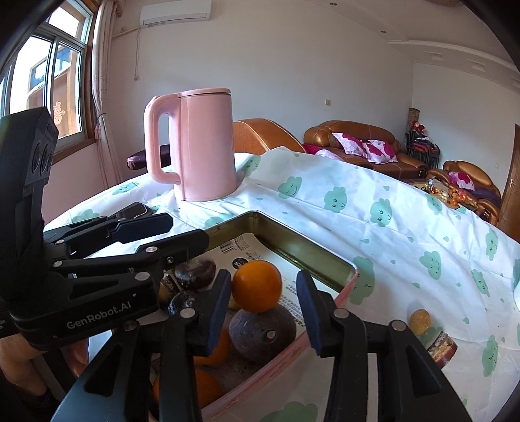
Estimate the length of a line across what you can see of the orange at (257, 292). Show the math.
Physical span ≈ 3.3 cm
Edges: (257, 259), (257, 313)
Span in the image = 313 - 259 = 54 px
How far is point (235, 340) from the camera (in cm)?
12.1
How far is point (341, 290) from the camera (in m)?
0.188
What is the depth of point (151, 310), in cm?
7.3
